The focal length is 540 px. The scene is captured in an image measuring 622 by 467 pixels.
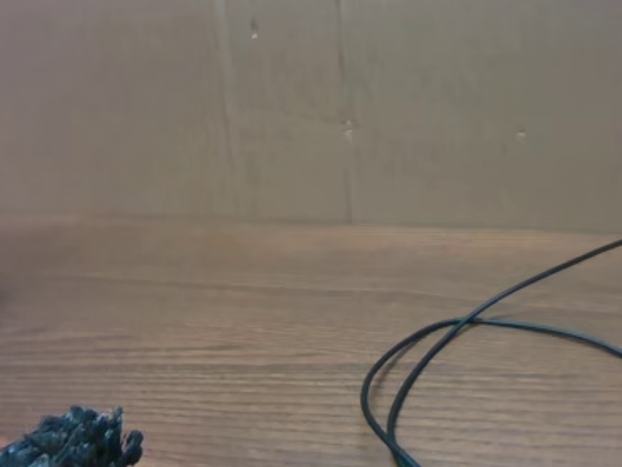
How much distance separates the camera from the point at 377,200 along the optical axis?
2.104 feet

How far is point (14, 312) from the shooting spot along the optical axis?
0.548 m

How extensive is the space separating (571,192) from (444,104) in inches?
6.71

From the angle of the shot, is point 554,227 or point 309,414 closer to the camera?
point 309,414

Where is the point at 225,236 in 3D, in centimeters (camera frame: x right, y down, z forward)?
(-9.8, 0.3, 66.7)

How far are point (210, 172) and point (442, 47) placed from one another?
1.051ft

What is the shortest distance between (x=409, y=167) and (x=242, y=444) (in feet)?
1.216

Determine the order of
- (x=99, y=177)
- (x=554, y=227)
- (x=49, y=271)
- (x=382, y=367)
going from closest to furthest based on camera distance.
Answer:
(x=382, y=367) → (x=554, y=227) → (x=49, y=271) → (x=99, y=177)

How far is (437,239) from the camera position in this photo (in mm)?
594

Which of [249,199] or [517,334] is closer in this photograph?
[517,334]

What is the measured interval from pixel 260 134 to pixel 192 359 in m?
0.308

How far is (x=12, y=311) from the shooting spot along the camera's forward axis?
0.552m

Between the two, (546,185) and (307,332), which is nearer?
(307,332)

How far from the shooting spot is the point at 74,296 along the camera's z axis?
0.567 meters

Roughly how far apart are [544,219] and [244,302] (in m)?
0.342

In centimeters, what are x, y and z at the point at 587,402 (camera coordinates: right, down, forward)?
(18.5, 11.3, 33.8)

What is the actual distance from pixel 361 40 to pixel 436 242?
23.2cm

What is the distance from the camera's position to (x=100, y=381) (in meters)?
0.431

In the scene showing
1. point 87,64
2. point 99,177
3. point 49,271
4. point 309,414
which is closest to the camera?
point 309,414

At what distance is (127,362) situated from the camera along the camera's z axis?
17.69 inches

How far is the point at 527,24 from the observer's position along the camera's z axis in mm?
517

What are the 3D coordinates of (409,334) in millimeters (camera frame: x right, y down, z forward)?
(81, 82, 436)

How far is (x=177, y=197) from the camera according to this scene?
72.9cm
